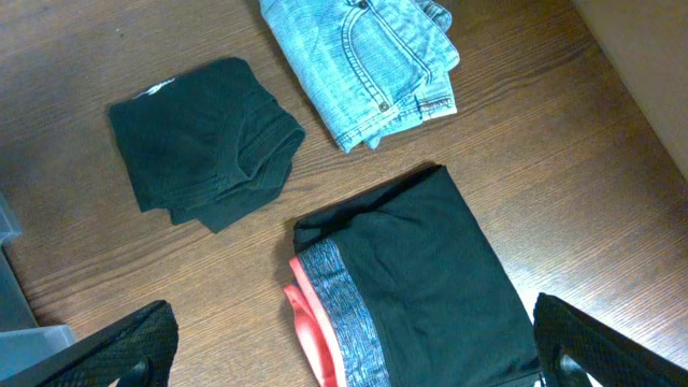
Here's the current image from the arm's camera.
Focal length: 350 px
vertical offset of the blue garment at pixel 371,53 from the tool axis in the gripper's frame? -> 0.053 m up
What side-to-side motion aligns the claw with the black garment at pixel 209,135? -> 0.129 m to the left
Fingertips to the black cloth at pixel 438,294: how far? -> 0.260 m
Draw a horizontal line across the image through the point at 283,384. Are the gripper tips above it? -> yes
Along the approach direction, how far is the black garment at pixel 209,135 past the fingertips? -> 0.255 m
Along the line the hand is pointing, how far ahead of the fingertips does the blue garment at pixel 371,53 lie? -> 0.305 m
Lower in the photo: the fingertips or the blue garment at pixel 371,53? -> the fingertips
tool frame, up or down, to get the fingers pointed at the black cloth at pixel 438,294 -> down
